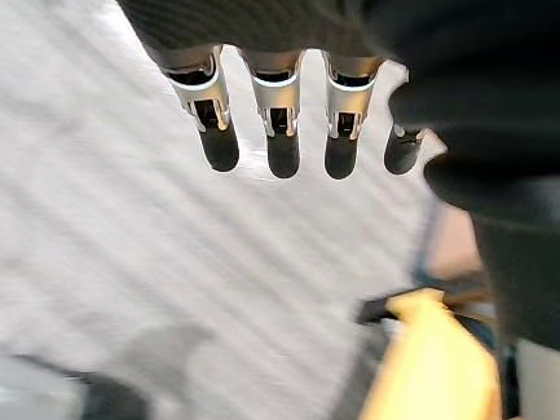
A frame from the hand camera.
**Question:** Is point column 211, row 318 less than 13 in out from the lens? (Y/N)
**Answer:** N

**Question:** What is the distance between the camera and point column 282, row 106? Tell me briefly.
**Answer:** It's 5.8 in away.

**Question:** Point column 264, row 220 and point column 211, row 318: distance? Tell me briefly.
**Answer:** The distance is about 7.8 in.

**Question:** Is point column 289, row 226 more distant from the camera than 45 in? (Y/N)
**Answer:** N

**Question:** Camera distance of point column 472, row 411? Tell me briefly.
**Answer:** 20.5 in or so.

